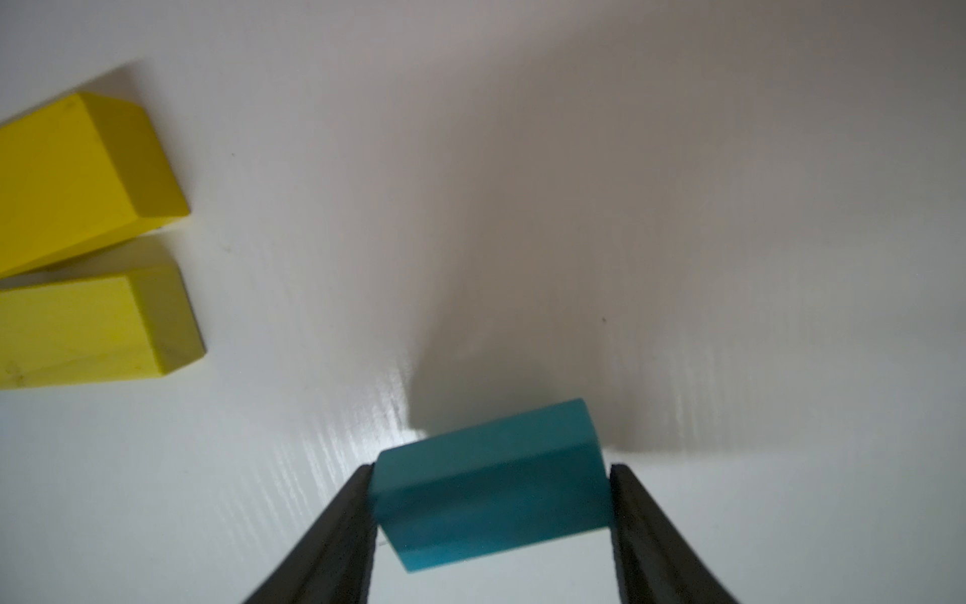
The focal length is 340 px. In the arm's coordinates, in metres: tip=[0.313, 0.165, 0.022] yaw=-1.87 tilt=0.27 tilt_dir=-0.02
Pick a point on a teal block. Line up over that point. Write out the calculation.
Teal block: at (485, 450)
Going straight down, the gripper lands at: (487, 491)
Error right in the picture ≈ 0.000 m
Error up in the picture ≈ 0.016 m
Picture right, in the arm's axes = (cos(yaw), sin(yaw)) = (cos(-1.87), sin(-1.87)) = (-0.295, -0.956)
Picture up, in the arm's axes = (-sin(yaw), cos(yaw)) = (0.956, -0.295)
Move = error right × picture right + error up × picture up = 0.000 × (-0.295, -0.956) + 0.016 × (0.956, -0.295) = (0.015, -0.005) m
Target = tip + move = (0.313, 0.165) + (0.015, -0.005) = (0.328, 0.160) m
Length of the move = √(0.015² + (-0.005)²) = 0.016 m
Lined up to begin with (within 0.02 m)? 0.016 < 0.02, so yes
